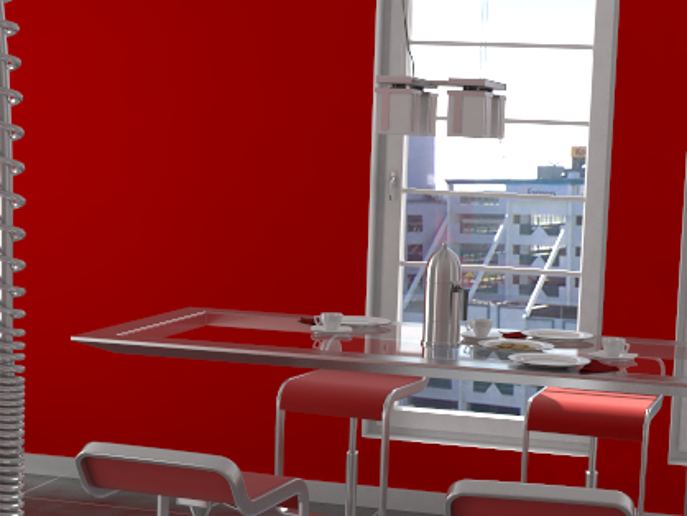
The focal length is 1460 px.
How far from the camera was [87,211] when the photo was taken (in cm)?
651

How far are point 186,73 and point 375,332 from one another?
7.96ft

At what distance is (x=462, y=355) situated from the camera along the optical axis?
384cm

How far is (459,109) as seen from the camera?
3870 millimetres

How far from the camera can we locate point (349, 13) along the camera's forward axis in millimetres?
6093

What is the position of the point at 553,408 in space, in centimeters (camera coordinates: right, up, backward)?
(68, -49, -466)

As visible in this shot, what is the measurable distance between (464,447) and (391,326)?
180cm

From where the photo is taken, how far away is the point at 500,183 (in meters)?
6.08

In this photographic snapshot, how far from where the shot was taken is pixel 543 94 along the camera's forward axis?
600 cm

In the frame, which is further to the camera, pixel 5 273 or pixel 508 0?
pixel 508 0

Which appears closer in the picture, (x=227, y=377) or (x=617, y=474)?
(x=617, y=474)

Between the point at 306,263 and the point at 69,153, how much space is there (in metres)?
1.18

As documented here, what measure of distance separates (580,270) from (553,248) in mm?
147

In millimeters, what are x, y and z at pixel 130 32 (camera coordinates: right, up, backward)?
(-907, 966, -6391)

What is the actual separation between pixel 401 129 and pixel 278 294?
96.0 inches

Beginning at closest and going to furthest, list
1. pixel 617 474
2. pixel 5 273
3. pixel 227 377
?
pixel 5 273
pixel 617 474
pixel 227 377

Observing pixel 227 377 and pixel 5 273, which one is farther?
pixel 227 377

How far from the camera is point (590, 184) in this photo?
5.95m

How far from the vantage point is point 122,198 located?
646 cm

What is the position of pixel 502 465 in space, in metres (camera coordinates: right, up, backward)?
(0.66, -0.87, -6.03)

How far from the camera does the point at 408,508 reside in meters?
6.14

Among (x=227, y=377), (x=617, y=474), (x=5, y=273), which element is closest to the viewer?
(x=5, y=273)

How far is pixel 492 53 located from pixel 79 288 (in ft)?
6.86
